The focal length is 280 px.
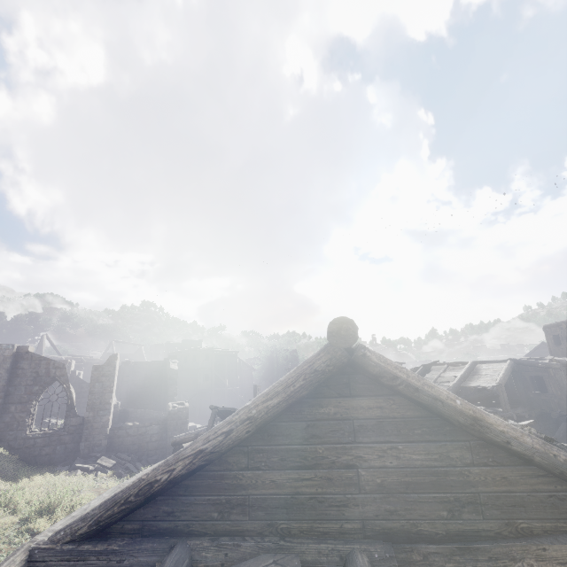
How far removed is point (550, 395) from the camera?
16.9 meters

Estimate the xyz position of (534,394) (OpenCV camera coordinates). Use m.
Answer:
(15.55, 6.88, 17.55)

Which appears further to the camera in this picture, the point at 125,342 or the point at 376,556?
the point at 125,342

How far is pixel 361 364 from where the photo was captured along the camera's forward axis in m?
3.93

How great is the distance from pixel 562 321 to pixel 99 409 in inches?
1434

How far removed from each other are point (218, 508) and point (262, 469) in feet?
2.54

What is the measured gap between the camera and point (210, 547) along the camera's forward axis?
12.1ft

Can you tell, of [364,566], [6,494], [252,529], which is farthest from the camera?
[6,494]

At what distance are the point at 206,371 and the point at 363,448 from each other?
131ft

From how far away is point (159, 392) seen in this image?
28.7 meters

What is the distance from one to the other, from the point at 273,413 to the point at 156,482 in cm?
186

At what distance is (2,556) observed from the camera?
27.5ft

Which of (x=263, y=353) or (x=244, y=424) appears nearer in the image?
(x=244, y=424)

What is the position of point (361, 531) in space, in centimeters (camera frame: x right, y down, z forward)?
(100, 320, 366)

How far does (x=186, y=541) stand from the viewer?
3.77m

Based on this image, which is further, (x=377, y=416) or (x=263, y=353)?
(x=263, y=353)

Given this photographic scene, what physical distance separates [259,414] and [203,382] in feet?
128

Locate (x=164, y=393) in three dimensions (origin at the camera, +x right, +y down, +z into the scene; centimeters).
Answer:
(-1217, 1126, 2895)

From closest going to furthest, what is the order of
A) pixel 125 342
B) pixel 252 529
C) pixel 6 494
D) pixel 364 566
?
1. pixel 364 566
2. pixel 252 529
3. pixel 6 494
4. pixel 125 342

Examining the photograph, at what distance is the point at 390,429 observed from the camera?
12.7 feet

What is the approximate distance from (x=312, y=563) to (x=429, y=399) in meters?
2.48

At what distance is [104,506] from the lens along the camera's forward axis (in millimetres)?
3949

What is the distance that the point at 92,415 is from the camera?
1728 centimetres
